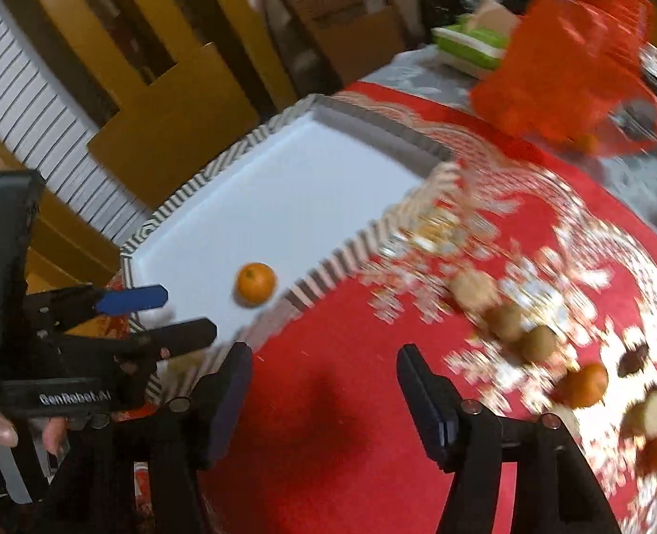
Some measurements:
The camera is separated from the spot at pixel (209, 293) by 10.3 inches.
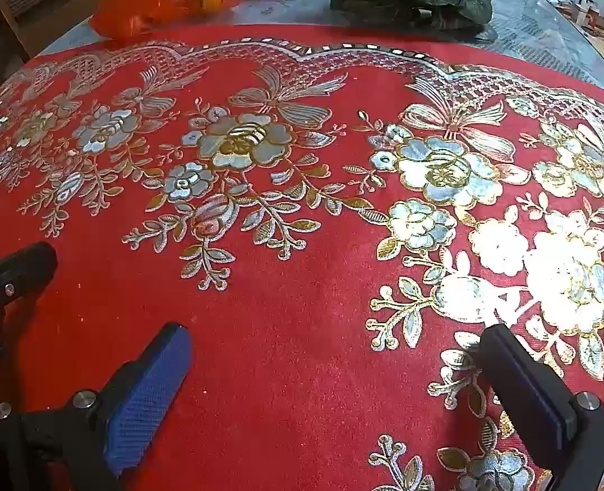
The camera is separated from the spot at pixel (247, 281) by 5.1 inches.
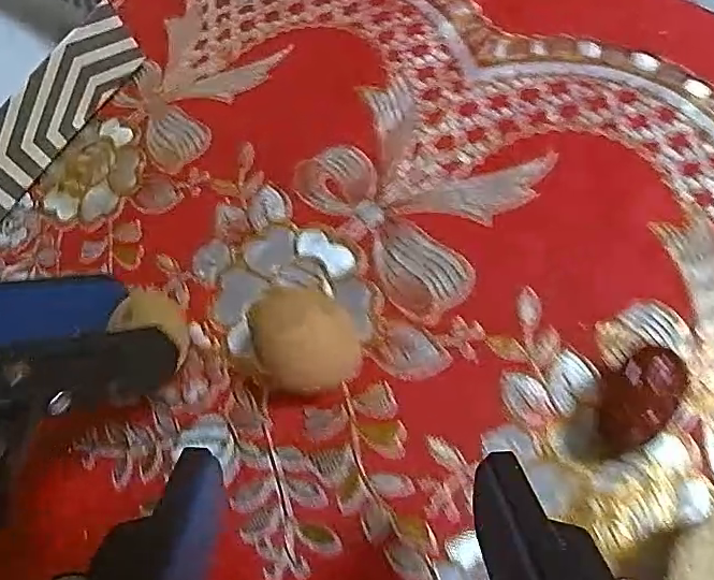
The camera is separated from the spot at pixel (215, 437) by 7.0 inches.
